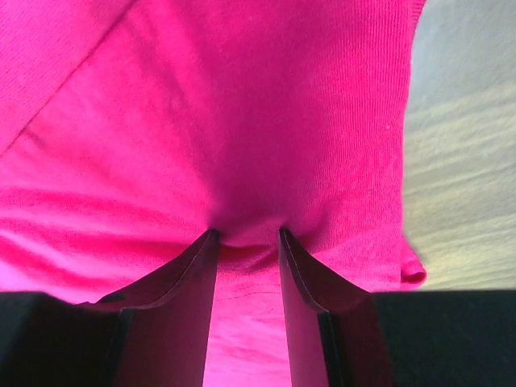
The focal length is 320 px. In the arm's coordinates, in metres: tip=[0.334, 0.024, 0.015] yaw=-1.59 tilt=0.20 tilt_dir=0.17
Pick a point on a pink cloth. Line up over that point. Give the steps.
Pink cloth: at (162, 121)
Going straight down, the gripper lands at: (247, 237)
Error right in the image: about -0.029 m
Error up in the image: about 0.057 m
Image right, in the arm's axes = (cos(yaw), sin(yaw)) = (cos(-1.59), sin(-1.59)) = (-0.019, -1.000)
Image up, in the arm's axes = (-sin(yaw), cos(yaw)) = (1.000, -0.019)
Move = error right * image right + error up * image up = -0.029 * (-0.019, -1.000) + 0.057 * (1.000, -0.019) = (0.058, 0.028) m
New position = tip + move = (0.334, 0.024) + (0.058, 0.028) = (0.392, 0.052) m
Length of the move = sqrt(0.058^2 + 0.028^2) = 0.064 m
Already lined up (within 0.02 m)? 0.064 >= 0.02, so no
